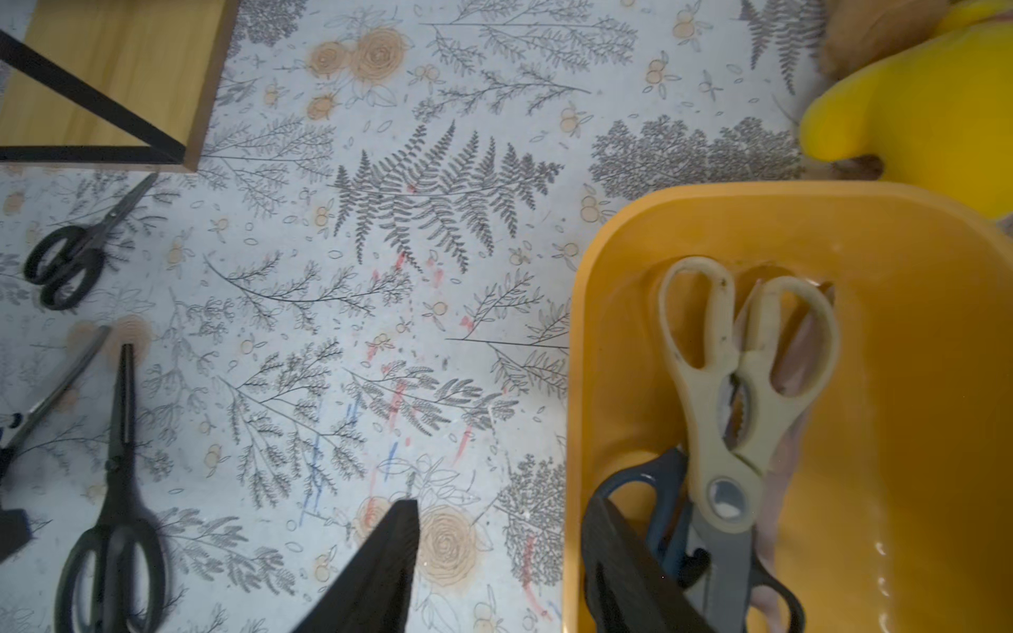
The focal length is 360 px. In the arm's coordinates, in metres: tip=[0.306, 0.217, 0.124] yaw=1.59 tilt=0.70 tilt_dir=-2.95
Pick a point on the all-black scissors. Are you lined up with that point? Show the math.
All-black scissors: pixel (89, 258)
Where the gripper would land if it went straight down: (531, 459)
Offset right in the image: about -0.323 m
Offset up in the image: about 0.123 m
Image right, in the arm's axes = (cos(yaw), sin(yaw)) = (cos(1.59), sin(1.59)) = (-0.019, 1.000)
Image up, in the arm's axes = (-sin(yaw), cos(yaw)) = (-1.000, -0.019)
Move = offset right * image right + offset up * image up = -0.323 * (-0.019, 1.000) + 0.123 * (-1.000, -0.019) = (-0.117, -0.325) m
New position = tip + move = (0.306, 0.217) + (-0.117, -0.325) = (0.189, -0.108) m
Distance to move = sqrt((-0.117)^2 + (-0.325)^2) = 0.345 m
Lined up (within 0.02 m)? 0.345 >= 0.02, so no
